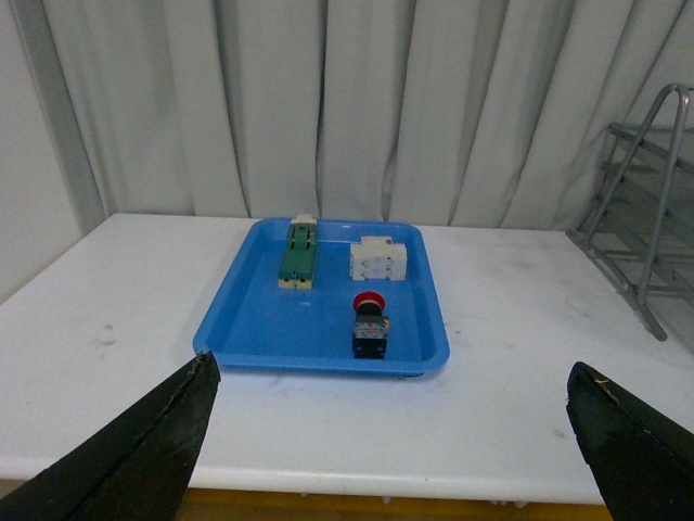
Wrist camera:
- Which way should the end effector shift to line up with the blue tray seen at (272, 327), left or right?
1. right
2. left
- 2
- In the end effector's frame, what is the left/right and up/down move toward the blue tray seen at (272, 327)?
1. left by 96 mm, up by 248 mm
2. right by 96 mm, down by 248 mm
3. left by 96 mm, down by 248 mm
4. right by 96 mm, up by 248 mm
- 3
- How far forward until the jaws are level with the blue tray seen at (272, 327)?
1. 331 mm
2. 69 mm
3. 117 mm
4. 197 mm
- 1
